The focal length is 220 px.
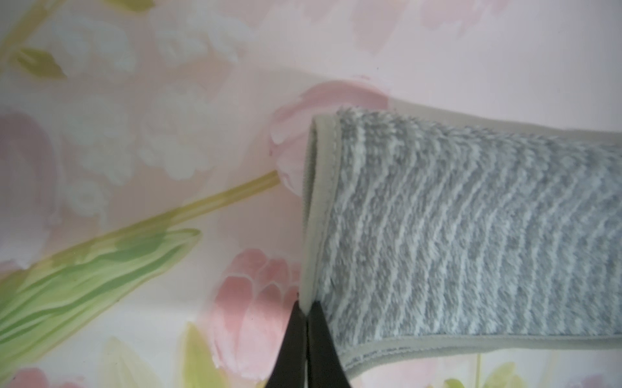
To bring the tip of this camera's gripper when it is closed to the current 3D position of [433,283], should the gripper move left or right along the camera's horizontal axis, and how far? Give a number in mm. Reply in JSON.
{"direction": "right", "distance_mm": 60}

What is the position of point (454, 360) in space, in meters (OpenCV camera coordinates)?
(0.090, 0.098, 0.133)

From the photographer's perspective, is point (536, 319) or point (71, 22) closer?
point (71, 22)

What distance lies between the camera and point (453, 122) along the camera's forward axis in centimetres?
12.0

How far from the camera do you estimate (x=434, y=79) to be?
0.390ft

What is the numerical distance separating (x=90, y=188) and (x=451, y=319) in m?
0.19

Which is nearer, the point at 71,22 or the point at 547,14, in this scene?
the point at 71,22

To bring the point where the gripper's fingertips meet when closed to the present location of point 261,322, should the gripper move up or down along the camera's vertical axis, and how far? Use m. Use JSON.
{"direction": "down", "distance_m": 0.020}

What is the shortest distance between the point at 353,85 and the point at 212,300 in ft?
0.44

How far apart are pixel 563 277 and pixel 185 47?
0.23 m

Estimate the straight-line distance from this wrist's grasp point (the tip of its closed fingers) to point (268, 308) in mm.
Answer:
38

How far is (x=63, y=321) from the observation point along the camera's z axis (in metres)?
0.11

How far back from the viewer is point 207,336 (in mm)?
120

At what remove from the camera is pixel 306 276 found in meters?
0.10

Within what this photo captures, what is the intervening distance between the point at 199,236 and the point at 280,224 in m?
0.04

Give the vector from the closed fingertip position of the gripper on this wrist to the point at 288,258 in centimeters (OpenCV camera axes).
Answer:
(-1.1, -1.5, 2.6)

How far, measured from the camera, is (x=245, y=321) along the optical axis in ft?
0.40

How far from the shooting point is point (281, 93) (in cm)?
11.2

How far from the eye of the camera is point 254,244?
118 millimetres

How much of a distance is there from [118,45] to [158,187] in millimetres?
65

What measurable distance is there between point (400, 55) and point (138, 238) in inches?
6.46

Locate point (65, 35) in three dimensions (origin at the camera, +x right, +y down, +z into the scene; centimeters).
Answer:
(-11.2, -6.7, 10.0)

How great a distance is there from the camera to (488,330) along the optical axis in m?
0.12

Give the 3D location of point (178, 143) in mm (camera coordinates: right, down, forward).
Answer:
(-65, -22, 109)

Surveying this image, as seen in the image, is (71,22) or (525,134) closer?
(71,22)
